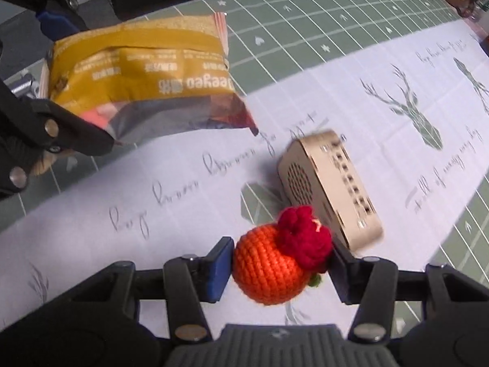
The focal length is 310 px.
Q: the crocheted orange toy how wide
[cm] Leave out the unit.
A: 4.6
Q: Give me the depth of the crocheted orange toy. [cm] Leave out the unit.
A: 12.5
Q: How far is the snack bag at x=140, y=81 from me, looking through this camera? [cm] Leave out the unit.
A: 12.0
